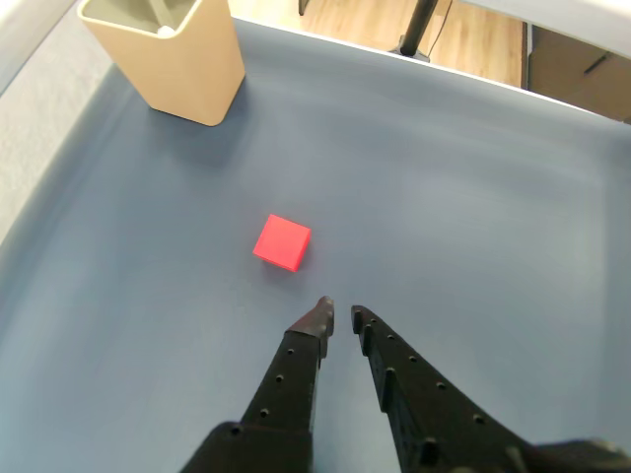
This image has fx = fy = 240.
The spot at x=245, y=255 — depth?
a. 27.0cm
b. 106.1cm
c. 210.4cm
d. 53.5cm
a. 27.0cm
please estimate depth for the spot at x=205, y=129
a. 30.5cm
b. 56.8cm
a. 30.5cm
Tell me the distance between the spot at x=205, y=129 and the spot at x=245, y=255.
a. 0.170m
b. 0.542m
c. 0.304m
a. 0.170m
